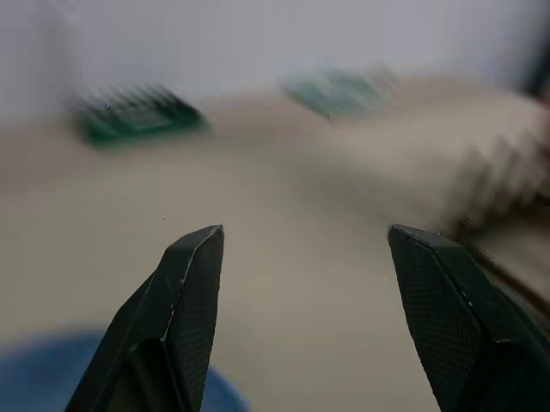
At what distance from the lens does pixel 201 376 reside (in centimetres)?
7.4

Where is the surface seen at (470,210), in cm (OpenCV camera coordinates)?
(19.5, 0.3, 33.6)

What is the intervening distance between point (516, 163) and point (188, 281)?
1.581ft

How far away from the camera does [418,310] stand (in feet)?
0.27

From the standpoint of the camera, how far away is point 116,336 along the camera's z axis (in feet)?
0.20

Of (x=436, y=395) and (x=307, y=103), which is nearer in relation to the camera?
(x=436, y=395)

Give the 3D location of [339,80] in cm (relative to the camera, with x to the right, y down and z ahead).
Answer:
(11.7, -23.4, 61.9)

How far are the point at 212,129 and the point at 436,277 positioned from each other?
0.44 m

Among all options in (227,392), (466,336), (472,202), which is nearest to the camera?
(466,336)

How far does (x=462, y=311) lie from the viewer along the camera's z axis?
2.48 inches

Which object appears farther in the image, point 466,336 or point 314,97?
point 314,97

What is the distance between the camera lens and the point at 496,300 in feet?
0.20

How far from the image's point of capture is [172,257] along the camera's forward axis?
75 millimetres

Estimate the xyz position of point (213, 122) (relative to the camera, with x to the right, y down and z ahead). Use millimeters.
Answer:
(-89, -125, 494)

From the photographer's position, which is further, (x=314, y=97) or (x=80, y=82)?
(x=314, y=97)

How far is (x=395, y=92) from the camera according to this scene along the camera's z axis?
689 millimetres

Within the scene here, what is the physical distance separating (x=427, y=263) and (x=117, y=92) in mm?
526

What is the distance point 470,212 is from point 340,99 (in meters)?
0.32

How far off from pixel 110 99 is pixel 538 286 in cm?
54.6

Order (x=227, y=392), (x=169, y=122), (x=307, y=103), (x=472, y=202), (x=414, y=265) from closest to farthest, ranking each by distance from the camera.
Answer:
1. (x=414, y=265)
2. (x=227, y=392)
3. (x=472, y=202)
4. (x=169, y=122)
5. (x=307, y=103)

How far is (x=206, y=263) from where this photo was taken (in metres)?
0.08

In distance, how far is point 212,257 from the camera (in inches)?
3.53

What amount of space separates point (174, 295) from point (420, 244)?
0.187 feet
